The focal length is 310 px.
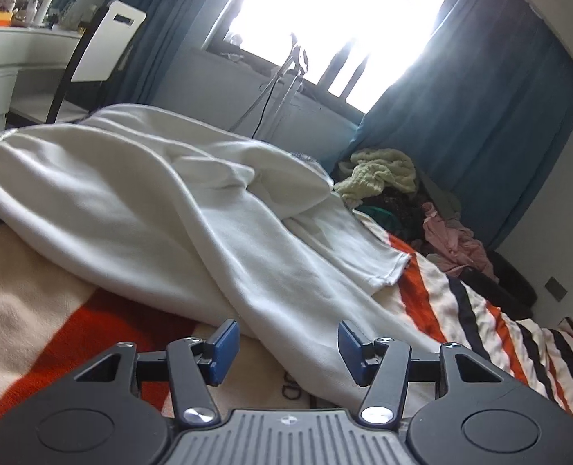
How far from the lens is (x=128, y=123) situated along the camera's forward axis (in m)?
0.43

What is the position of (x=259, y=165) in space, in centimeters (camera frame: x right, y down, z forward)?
(-4.7, -11.6, 51.7)

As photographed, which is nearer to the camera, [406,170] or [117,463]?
[117,463]

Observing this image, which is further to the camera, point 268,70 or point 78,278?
point 268,70

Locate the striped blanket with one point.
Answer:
[21,304]

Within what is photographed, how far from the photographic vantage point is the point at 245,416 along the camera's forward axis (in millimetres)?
58

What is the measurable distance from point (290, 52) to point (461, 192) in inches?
53.79

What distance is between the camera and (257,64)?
162.8cm

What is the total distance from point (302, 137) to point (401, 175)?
60.5 cm

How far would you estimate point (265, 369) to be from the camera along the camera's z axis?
24.1cm

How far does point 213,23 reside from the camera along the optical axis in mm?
1473

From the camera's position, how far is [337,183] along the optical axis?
1.57 metres

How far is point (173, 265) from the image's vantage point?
0.25m

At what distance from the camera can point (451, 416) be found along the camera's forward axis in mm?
52

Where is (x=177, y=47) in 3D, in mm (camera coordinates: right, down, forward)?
(-628, -1083, 1457)

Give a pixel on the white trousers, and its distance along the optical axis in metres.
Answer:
(188, 222), 0.275 metres

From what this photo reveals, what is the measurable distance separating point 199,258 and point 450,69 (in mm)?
1886

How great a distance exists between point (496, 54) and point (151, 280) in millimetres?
2212

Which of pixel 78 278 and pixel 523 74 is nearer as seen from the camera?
pixel 78 278
